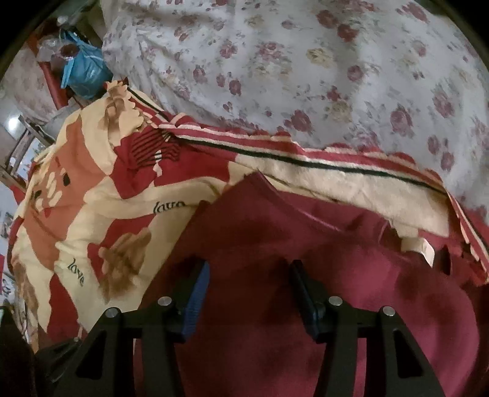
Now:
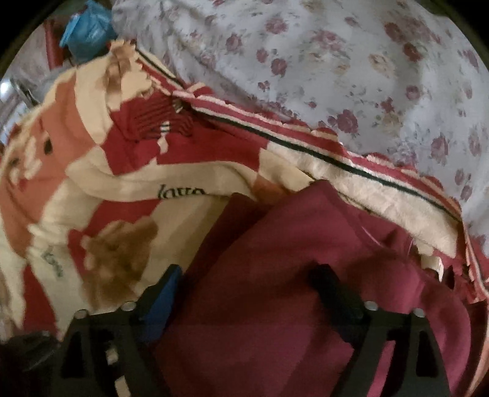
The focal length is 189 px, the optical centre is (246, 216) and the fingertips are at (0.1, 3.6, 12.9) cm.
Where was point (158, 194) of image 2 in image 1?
[154, 210]
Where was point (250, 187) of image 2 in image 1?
[218, 195]
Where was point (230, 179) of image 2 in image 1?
[205, 191]
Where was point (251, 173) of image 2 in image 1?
[221, 184]
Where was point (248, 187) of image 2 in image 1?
[217, 196]
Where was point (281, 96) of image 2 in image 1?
[242, 113]
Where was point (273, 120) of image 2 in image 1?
[241, 134]
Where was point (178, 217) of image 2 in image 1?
[166, 226]
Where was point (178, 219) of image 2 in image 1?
[167, 227]
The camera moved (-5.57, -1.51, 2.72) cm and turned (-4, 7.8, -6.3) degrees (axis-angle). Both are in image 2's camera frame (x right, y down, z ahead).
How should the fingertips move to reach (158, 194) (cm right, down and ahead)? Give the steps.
Same point in image 1: (154, 210)
Lens distortion: too large to triangulate
Depth by eye: about 17.4 cm
Right of the camera: about -8.8 cm
Down from the camera: about -2.2 cm
From the fingertips = (right, down, depth) - fingertips = (-8.8, -2.2, 17.4) - (0.1, 3.6, 12.9) = (-8.9, -5.8, 4.5) cm
If I closed now, would that point be between the fingertips? no
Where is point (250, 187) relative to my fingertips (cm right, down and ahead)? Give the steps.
Same point in image 1: (218, 195)
Lens distortion: small
With the camera's turn undone = (218, 195) rotated by (4, -7.8, 6.3) degrees = (194, 176)
Disparity in x = 194 - 250 = -56 px
Pixels from centre = 194 - 246 = -52 px
Depth = (focal length * move right - pixels from centre * move ahead) / disparity = (189 * (-5.57) - (-52) * 2.72) / (-56) = (-1052.73 - (-141.44)) / (-56) = -911.29 / (-56) = 16.3 cm
Right of the camera = (x - centre x) * depth / focal length = (250 - 246) * 16.3 / 189 = 0.3 cm
Down from the camera = (y - centre y) * depth / focal length = (187 - 216) * 16.3 / 189 = -2.5 cm
From the fingertips = (right, down, depth) - fingertips = (0.3, -2.5, 16.3) - (0.1, 3.6, 12.9) = (0.2, -6.1, 3.4) cm
If I closed now, would that point be between the fingertips? no
